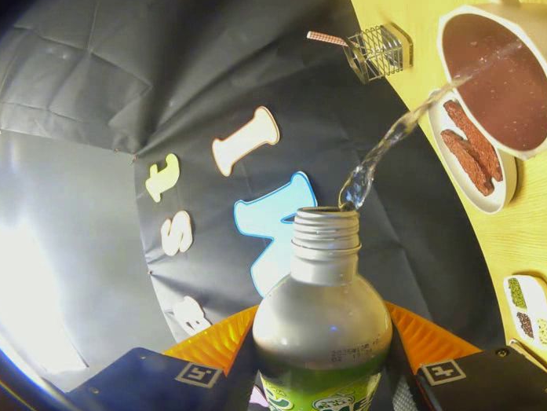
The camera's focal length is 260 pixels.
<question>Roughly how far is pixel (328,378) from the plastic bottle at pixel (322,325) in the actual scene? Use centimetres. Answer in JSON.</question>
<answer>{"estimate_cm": 3.0}</answer>
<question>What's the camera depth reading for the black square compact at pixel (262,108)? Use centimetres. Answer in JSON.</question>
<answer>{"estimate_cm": null}</answer>
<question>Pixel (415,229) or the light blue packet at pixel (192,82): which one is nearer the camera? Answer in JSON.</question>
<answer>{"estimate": null}</answer>
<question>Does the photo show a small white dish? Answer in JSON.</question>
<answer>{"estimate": true}</answer>
